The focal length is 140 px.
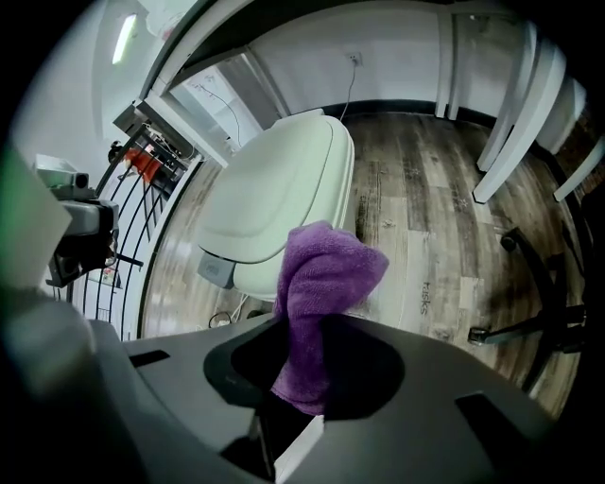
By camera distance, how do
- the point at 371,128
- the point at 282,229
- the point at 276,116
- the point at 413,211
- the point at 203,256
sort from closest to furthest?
the point at 282,229, the point at 203,256, the point at 413,211, the point at 371,128, the point at 276,116

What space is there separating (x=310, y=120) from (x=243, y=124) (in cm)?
93.3

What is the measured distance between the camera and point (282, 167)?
5.92 inches

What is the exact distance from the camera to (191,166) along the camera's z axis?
1.619 metres

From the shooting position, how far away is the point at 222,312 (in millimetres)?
613

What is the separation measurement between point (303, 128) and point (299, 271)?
202mm

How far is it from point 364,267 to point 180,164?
2562 millimetres

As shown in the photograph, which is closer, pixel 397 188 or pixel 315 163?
pixel 315 163

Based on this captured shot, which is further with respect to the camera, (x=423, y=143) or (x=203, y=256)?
(x=423, y=143)

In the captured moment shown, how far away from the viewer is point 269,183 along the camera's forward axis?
0.480 ft

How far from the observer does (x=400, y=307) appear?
0.373 m

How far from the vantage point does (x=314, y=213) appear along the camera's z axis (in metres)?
0.118

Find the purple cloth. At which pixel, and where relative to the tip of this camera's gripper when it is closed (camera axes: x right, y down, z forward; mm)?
(321,279), offset (19, -27, -2)

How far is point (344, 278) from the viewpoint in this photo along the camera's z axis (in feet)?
0.325

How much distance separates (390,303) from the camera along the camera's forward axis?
389 millimetres

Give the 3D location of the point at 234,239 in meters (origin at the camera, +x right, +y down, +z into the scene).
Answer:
(-0.071, -0.004, 0.136)

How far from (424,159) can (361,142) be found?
345 millimetres

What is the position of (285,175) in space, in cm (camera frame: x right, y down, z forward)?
(-2.0, -7.2, 14.2)
